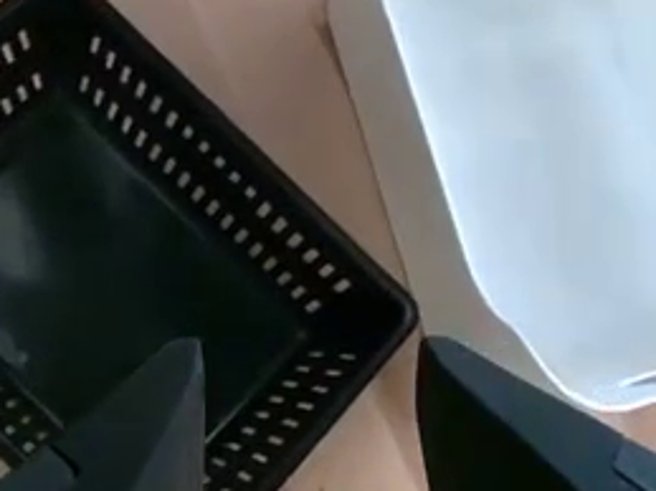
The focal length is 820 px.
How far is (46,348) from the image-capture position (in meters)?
0.271

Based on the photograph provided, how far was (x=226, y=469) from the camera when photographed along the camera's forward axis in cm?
25.2

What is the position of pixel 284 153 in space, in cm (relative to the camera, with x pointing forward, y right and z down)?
(31.9, -1.7, -3.6)

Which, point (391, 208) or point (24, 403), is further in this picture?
point (391, 208)

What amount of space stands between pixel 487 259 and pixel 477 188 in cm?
2.9

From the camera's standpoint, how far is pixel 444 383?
3.77 inches

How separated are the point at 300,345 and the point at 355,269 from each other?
50mm

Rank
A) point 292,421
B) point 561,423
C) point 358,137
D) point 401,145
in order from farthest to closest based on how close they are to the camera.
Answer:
point 358,137 > point 401,145 > point 292,421 > point 561,423

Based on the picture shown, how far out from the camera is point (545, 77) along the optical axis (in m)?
0.361

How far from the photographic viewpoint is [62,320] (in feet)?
0.903

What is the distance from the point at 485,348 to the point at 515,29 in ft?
0.524

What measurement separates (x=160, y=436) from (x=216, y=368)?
8.54 inches

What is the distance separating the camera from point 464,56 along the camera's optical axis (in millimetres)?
349

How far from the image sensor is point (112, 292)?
0.929ft

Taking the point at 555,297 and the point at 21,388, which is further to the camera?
the point at 555,297

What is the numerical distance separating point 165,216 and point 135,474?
0.236 meters

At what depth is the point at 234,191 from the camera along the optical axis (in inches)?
10.70

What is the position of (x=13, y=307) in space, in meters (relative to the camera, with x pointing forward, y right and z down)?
(0.271, -0.107, 0.021)

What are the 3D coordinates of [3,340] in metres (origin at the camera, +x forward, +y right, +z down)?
(0.268, -0.110, 0.032)

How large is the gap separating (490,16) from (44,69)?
190 millimetres

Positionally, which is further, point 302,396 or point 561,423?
point 302,396

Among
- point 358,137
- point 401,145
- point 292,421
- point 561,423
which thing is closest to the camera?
point 561,423

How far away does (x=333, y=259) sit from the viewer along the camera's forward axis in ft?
0.863
